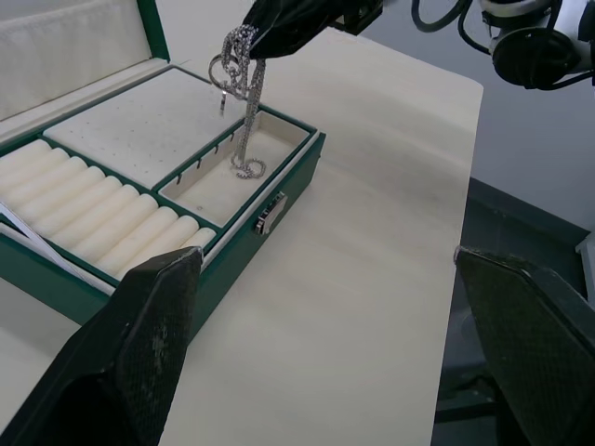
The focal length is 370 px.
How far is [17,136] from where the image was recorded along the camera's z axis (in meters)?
0.239

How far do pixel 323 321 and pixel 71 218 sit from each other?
175 mm

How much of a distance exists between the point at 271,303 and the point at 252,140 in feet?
0.467

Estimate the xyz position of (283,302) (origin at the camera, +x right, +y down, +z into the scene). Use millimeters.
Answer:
(-11, 60, 269)

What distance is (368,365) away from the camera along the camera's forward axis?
24.9cm

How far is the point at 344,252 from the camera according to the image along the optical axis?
0.315m

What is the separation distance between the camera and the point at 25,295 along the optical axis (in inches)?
9.05

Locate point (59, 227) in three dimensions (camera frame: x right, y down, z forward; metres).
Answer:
(-0.133, 0.004, 0.203)

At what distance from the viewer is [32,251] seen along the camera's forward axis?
0.616ft

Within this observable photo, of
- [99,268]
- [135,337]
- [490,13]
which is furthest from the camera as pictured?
[490,13]

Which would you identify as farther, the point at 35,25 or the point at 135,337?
the point at 35,25

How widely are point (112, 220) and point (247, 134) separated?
13.0cm

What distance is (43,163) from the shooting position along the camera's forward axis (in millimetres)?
231

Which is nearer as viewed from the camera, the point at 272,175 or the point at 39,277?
the point at 39,277

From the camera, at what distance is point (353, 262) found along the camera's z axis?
309 mm

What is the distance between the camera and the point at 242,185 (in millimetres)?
275

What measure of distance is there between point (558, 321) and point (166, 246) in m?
0.191
